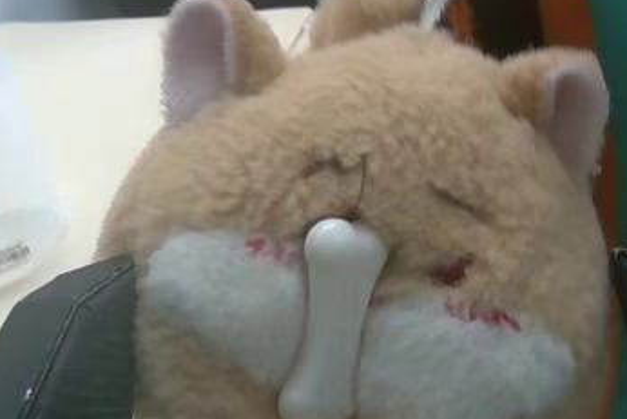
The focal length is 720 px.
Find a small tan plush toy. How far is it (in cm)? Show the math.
Position in the image: (352, 216)
Edges: (100, 251), (604, 248)
Apparent size = sqrt((604 - 100)^2 + (251 - 248)^2) = 504 px
True size: about 6.7 cm
Depth = focal length * true size / apparent size = 720 * 6.7 / 504 = 9.6 cm
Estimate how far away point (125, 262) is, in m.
0.09
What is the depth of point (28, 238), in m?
0.44
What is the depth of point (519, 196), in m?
0.09
